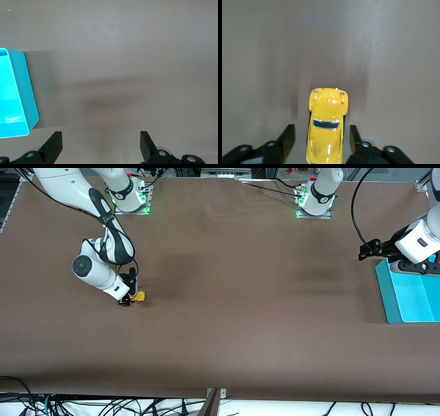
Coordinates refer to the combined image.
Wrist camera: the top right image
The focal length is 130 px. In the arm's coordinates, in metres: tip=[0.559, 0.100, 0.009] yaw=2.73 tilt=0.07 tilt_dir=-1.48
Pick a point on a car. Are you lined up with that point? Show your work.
Car: at (326, 129)
Spot straight below the gripper: (323, 130)
Offset right in the picture ≈ 0.005 m
Offset up in the picture ≈ 0.010 m
Picture right, in the arm's axes = (cos(yaw), sin(yaw)) = (cos(2.73), sin(2.73)) = (-0.916, 0.400)
Picture up, in the arm's axes = (-sin(yaw), cos(yaw)) = (-0.400, -0.916)
Move = offset right × picture right + offset up × picture up = 0.005 × (-0.916, 0.400) + 0.010 × (-0.400, -0.916) = (-0.009, -0.007) m
Target = tip + move = (0.559, 0.100) + (-0.009, -0.007) = (0.550, 0.093) m
Distance to move = √((-0.009)² + (-0.007)²) = 0.011 m
Lined up (within 0.02 m)? 0.011 < 0.02, so yes
